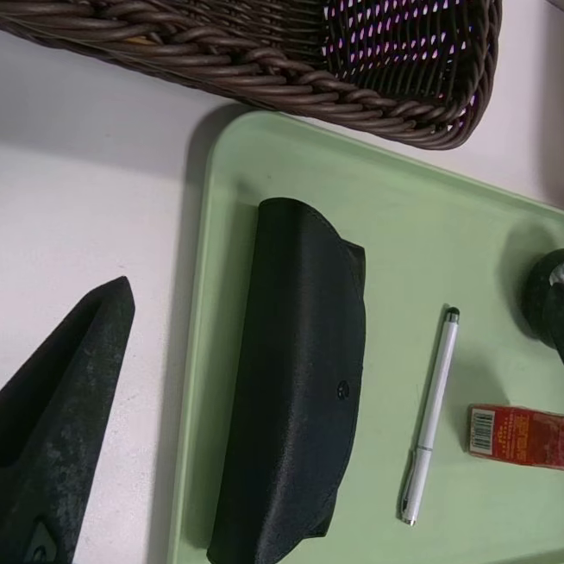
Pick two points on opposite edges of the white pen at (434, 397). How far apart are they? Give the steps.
Actual size ≈ 13.8 cm
Endpoints: (406, 523), (455, 308)
Apparent size = √((455 - 406)² + (523 - 308)²) = 221 px
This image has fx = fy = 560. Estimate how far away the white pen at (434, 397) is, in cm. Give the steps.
Depth = focal length · actual size / apparent size = 560 · 13.8 / 221 = 35.0 cm
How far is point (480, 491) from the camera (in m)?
0.38
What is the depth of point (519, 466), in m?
0.41
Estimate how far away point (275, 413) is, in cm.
25.6
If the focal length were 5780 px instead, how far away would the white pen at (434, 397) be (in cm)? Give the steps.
Depth = focal length · actual size / apparent size = 5780 · 13.8 / 221 = 360.9 cm
